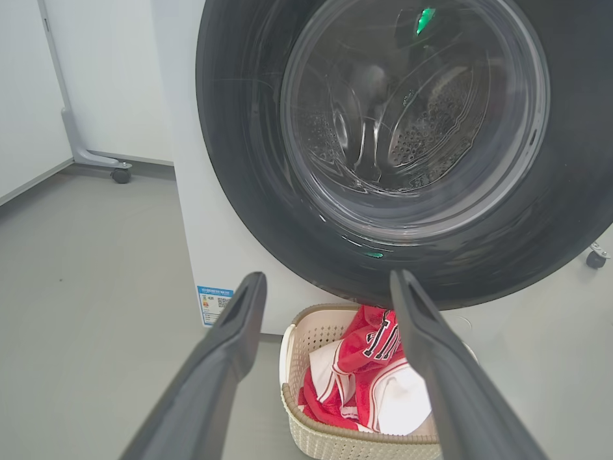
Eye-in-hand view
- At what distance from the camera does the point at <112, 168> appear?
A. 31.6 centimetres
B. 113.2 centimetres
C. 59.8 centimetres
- B.
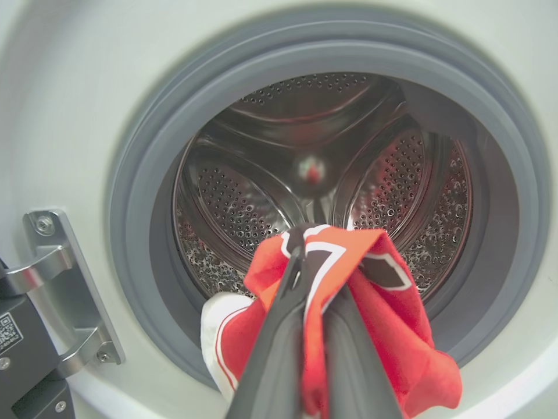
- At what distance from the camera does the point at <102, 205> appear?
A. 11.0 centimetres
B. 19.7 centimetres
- B.
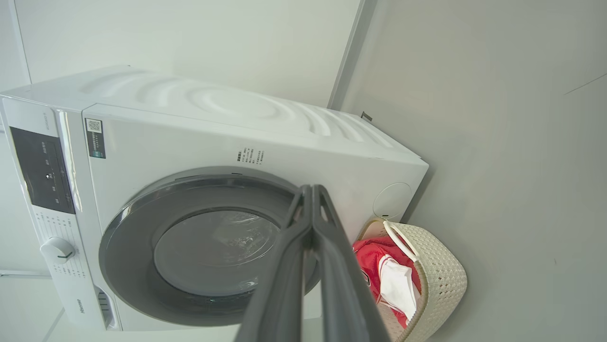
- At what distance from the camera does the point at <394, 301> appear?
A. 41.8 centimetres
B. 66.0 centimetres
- A.
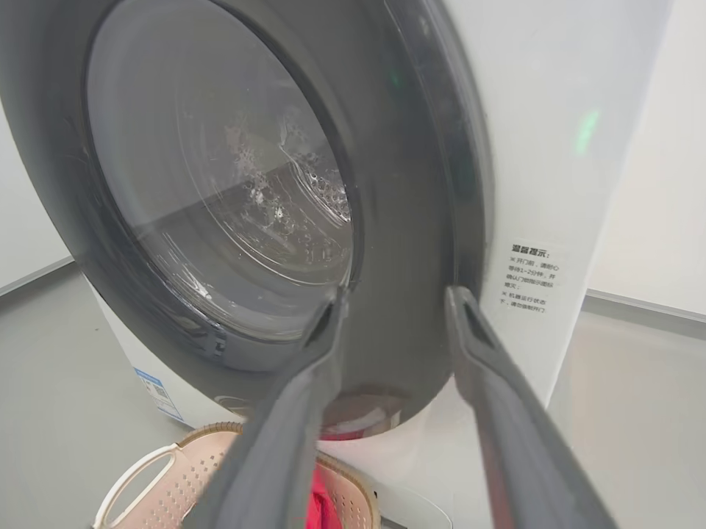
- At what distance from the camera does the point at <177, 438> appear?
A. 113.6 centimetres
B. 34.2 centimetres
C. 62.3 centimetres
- C.
